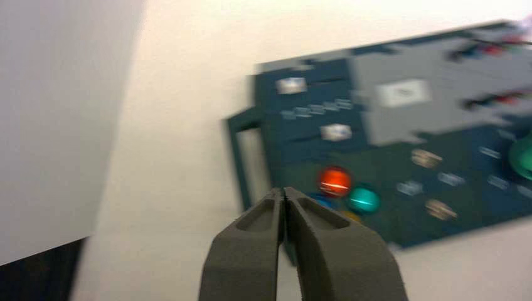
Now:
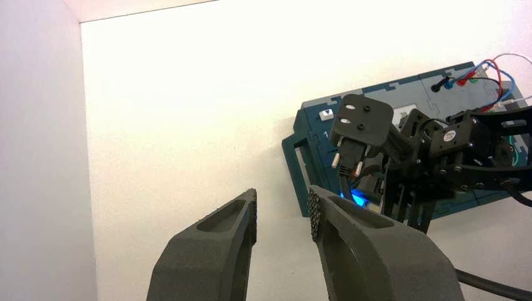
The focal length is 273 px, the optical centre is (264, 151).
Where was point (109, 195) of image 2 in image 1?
[162, 65]
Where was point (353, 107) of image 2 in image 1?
moved
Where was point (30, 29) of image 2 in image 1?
out of view
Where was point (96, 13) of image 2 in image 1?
out of view
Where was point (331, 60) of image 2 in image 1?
[494, 13]
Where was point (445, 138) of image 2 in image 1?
moved
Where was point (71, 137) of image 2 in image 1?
out of view
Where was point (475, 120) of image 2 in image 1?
moved
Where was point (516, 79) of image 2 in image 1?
out of view
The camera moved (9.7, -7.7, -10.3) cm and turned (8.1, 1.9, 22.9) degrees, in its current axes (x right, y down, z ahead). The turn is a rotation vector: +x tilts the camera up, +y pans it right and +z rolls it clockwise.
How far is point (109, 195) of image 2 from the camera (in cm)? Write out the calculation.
Match in image 1: (162, 65)
Lens distortion: small
Without the rotation = (162, 65) rotated by (-8.1, -1.9, -22.9) degrees = (136, 151)
Disparity in y = 151 - 195 = -44 px
Pixels from centre = 151 - 151 = 0 px
Depth = (focal length * move down - pixels from centre * move ahead) / disparity = (273 * (-7.7) - 0 * (-10.3)) / (-44) = (-2102.1 - 0) / (-44) = -2102.1 / (-44) = 47.8 cm
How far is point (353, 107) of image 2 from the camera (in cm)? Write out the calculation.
Match in image 1: it moved, so can't triangulate
Estimated depth: about 23.6 cm
